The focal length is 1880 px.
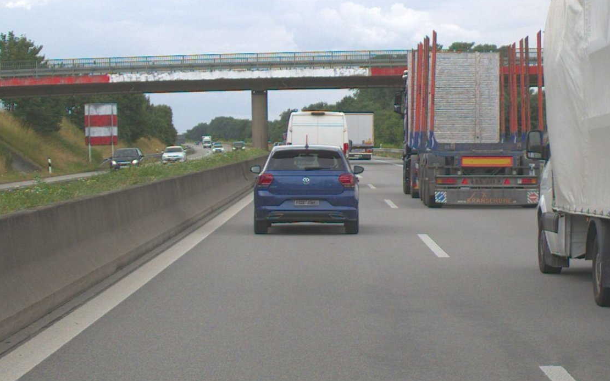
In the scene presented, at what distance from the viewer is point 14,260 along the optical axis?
1538 cm

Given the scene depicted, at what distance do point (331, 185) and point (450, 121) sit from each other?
12.2 metres

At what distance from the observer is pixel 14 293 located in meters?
14.8

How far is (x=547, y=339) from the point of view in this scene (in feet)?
47.5

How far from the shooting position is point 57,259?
17.5 m

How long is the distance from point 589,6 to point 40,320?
6188mm

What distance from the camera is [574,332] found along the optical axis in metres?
15.0

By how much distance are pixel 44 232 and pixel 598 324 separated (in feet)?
16.3

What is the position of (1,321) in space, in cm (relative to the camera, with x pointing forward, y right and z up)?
(1388, -222, -96)

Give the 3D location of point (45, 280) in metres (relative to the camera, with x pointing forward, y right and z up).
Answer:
(16.42, -2.26, -0.77)

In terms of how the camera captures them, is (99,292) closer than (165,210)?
Yes

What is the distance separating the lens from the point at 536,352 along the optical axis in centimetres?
1368

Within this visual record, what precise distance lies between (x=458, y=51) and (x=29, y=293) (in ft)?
117

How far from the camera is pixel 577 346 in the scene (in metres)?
14.0

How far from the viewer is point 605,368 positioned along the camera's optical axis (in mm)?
12580

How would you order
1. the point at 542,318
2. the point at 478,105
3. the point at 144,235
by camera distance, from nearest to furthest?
the point at 542,318, the point at 144,235, the point at 478,105

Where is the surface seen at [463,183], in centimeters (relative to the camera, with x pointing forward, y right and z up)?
(4028, 339, 16)

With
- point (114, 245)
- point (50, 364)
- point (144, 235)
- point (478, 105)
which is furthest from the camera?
point (478, 105)

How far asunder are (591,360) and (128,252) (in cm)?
958

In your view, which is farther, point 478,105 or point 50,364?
point 478,105

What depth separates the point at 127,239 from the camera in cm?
2248

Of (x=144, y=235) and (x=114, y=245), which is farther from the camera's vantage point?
(x=144, y=235)

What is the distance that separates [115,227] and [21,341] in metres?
7.64
